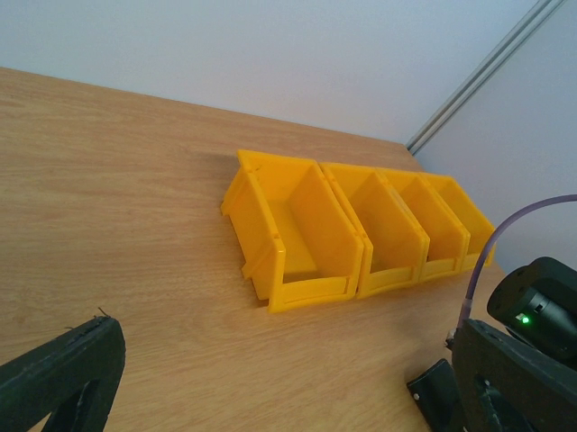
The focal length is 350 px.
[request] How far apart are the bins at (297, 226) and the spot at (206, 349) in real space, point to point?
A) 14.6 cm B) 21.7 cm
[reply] B
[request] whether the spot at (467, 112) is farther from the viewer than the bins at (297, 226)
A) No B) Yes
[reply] B
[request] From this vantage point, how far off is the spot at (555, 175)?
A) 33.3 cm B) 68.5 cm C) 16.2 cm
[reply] B
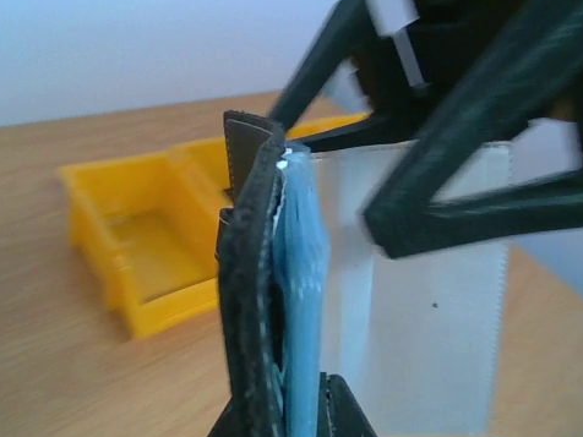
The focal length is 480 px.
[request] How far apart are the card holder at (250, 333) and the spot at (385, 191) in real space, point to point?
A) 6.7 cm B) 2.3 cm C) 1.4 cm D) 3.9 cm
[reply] A
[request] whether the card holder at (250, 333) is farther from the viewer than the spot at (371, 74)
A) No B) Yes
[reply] A
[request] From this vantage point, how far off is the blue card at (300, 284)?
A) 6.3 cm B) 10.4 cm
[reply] A
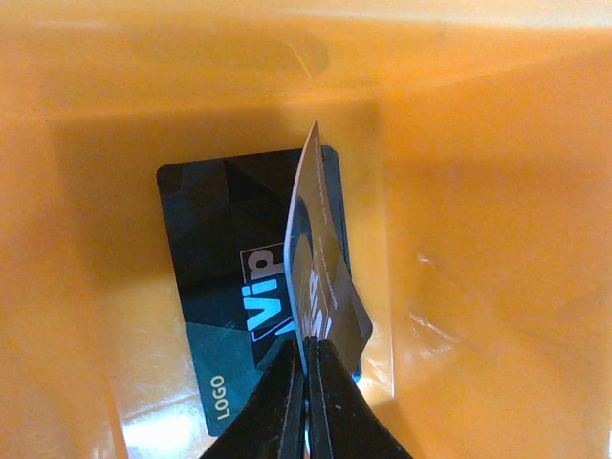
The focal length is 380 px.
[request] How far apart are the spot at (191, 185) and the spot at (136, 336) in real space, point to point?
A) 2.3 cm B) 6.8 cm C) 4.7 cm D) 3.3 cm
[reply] C
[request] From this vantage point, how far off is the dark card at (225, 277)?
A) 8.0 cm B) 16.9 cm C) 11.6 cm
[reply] C
